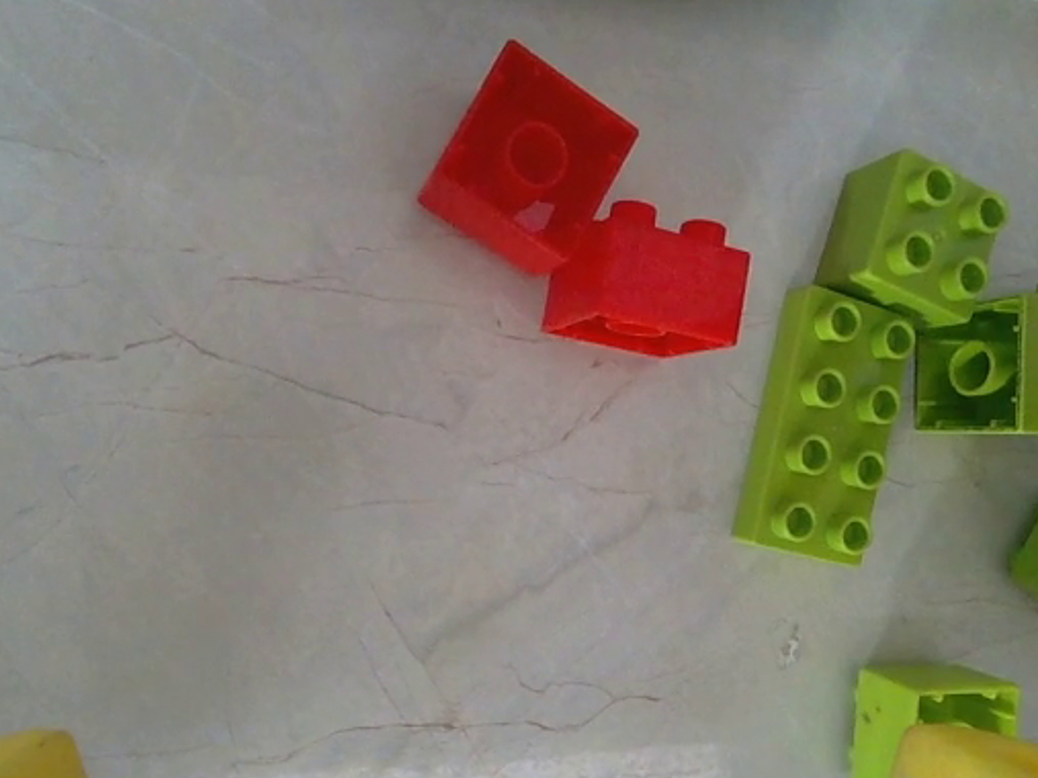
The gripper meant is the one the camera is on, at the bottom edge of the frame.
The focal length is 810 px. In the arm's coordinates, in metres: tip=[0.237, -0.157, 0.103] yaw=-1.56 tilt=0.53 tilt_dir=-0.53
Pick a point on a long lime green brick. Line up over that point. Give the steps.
Long lime green brick: pixel (815, 469)
Where the gripper would land: (370, 625)
Gap right in the image: about 0.100 m
Gap up in the image: about 0.033 m
Image right, in the arm's axes = (cos(yaw), sin(yaw)) = (cos(-1.56), sin(-1.56)) = (0.011, -1.000)
Image up, in the arm's axes = (-sin(yaw), cos(yaw)) = (1.000, 0.011)
Move = gap right * image right + gap up * image up = 0.100 * (0.011, -1.000) + 0.033 * (1.000, 0.011) = (0.034, -0.100) m
Goal = tip + move = (0.237, -0.157) + (0.034, -0.100) = (0.271, -0.257) m
Length of the move = sqrt(0.034^2 + (-0.100)^2) = 0.106 m
Lined up before moving (within 0.02 m)? 0.106 >= 0.02, so no
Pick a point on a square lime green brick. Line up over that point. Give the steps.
Square lime green brick: pixel (897, 695)
Where the gripper would land: (370, 625)
Gap right in the image: about 0.123 m
Gap up in the image: about -0.020 m
Image right, in the arm's axes = (cos(yaw), sin(yaw)) = (cos(-1.56), sin(-1.56)) = (0.011, -1.000)
Image up, in the arm's axes = (-sin(yaw), cos(yaw)) = (1.000, 0.011)
Move = gap right * image right + gap up * image up = 0.123 * (0.011, -1.000) + (-0.020) * (1.000, 0.011) = (-0.019, -0.123) m
Goal = tip + move = (0.237, -0.157) + (-0.019, -0.123) = (0.218, -0.280) m
Length of the move = sqrt((-0.019)^2 + (-0.123)^2) = 0.124 m
Lined up before moving (within 0.02 m)? 0.124 >= 0.02, so no
